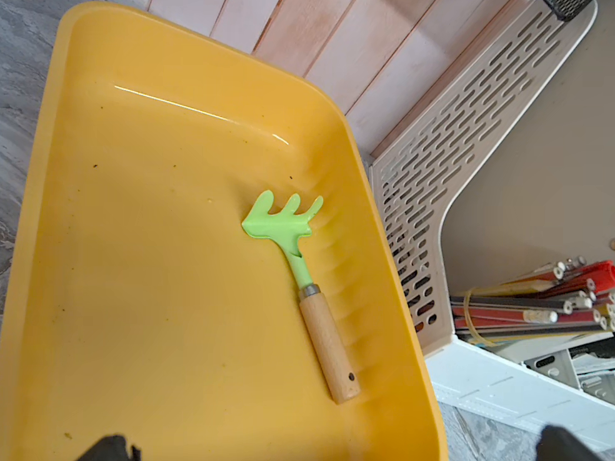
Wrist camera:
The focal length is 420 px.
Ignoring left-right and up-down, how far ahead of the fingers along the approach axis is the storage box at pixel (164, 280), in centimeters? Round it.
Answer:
18 cm
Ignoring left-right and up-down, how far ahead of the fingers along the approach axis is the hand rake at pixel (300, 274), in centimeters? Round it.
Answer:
23 cm
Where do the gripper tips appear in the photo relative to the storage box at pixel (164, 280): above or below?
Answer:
below
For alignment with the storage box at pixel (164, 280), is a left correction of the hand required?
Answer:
yes
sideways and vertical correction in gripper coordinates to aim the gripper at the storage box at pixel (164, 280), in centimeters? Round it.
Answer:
12 cm left, 9 cm down
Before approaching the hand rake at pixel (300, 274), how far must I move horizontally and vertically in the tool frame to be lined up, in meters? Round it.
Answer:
0.03 m left, 0.12 m down
